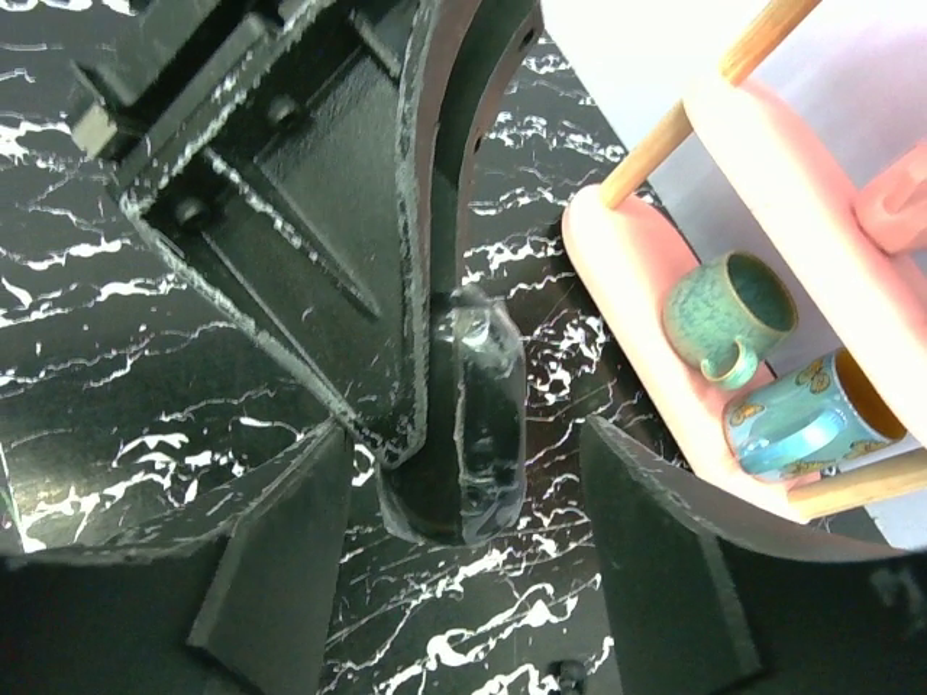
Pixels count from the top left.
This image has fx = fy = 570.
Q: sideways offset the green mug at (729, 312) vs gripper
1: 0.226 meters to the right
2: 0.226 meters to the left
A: 1
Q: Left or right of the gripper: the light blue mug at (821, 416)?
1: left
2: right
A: 2
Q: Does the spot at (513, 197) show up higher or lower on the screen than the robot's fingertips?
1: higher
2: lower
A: 1
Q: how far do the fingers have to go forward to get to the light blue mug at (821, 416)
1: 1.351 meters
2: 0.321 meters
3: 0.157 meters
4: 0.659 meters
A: 3
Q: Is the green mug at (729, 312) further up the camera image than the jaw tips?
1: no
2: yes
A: 2
